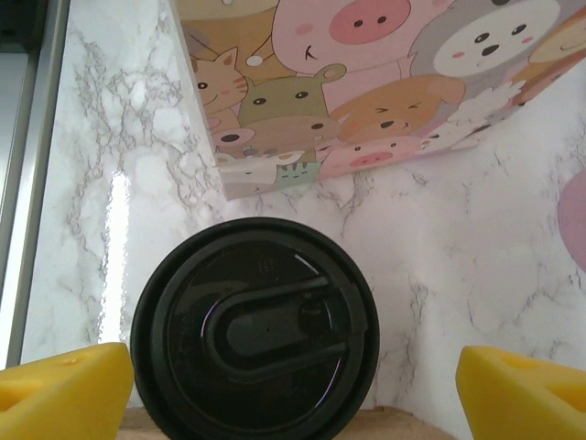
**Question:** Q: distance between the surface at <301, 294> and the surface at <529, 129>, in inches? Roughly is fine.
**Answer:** 11 inches

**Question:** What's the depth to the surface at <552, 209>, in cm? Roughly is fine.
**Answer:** 28 centimetres

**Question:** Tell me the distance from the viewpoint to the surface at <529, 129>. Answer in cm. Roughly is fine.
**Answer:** 30 centimetres

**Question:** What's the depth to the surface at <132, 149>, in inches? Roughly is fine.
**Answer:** 10 inches

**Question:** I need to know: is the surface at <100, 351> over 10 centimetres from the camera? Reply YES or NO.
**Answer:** NO

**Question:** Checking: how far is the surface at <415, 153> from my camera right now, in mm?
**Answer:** 253 millimetres

